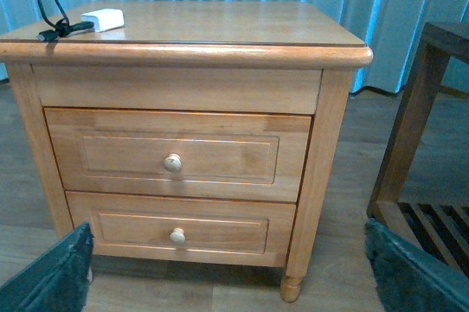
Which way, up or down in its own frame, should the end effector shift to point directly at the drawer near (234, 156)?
You'd move down.

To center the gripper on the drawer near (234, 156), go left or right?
Right for the drawer near (234, 156).

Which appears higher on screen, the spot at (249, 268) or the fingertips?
In the frame, the fingertips appear higher than the spot at (249, 268).

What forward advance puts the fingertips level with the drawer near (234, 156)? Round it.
Around 35cm to go.

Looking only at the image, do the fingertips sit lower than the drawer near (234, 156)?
Yes.

